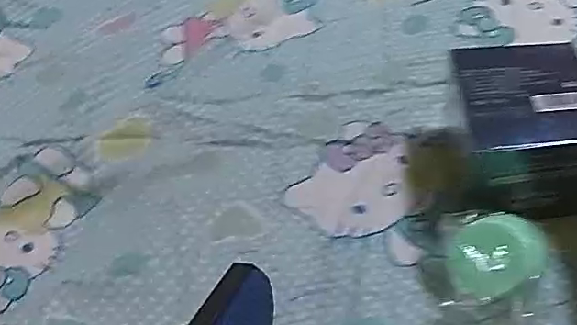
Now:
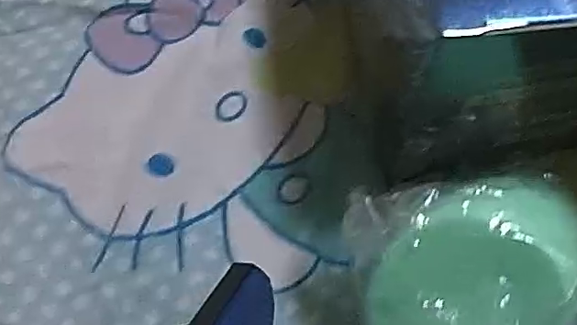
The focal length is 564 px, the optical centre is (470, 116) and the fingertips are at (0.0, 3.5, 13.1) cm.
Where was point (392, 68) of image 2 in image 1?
[463, 170]
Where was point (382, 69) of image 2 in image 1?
[460, 172]
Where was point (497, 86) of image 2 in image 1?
[506, 174]
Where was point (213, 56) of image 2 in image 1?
[382, 166]
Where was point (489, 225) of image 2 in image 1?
[498, 224]
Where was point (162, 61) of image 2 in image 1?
[358, 167]
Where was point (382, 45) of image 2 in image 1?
[460, 161]
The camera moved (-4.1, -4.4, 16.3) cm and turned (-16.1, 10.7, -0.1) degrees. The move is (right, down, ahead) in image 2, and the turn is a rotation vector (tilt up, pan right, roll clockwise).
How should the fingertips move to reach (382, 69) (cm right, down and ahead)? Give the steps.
In image 1: (460, 172)
Lens distortion: small
Corrected for the turn = (460, 172) rotated by (16.1, -10.7, 0.1) degrees = (352, 11)
Disparity in y = 11 - 69 = -58 px
Pixels from centre = 11 - 116 = -105 px
Depth = (focal length · move down - pixels from centre · move ahead) / disparity = (564 · (-4.4) - (-105) · 16.3) / (-58) = (-2481.6 - (-1711.5)) / (-58) = -770.1 / (-58) = 13.3 cm
Right of the camera = (x - centre x) · depth / focal length = (382 - 470) · 13.3 / 564 = -2.1 cm
Down from the camera = (y - centre y) · depth / focal length = (69 - 116) · 13.3 / 564 = -1.1 cm
Offset = (right, down, depth) - fingertips = (-2.1, -1.1, 13.3) - (0.0, 3.5, 13.1) = (-2.1, -4.6, 0.2) cm
Would the fingertips close on that exact spot? no
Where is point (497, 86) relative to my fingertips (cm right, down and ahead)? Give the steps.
In image 1: (506, 174)
Lens distortion: small
Corrected for the turn = (506, 174) rotated by (16.1, -10.7, 0.1) degrees = (399, 14)
Disparity in x = 399 - 497 = -98 px
Pixels from centre = 399 - 470 = -71 px
Depth = (focal length · move right - pixels from centre · move ahead) / disparity = (564 · (-4.1) - (-71) · 16.3) / (-98) = (-2312.4 - (-1157.3)) / (-98) = -1155.1 / (-98) = 11.8 cm
Right of the camera = (x - centre x) · depth / focal length = (497 - 470) · 11.8 / 564 = 0.6 cm
Down from the camera = (y - centre y) · depth / focal length = (86 - 116) · 11.8 / 564 = -0.6 cm
Offset = (right, down, depth) - fingertips = (0.6, -0.6, 11.8) - (0.0, 3.5, 13.1) = (0.6, -4.1, -1.3) cm
Would the fingertips close on that exact spot? no
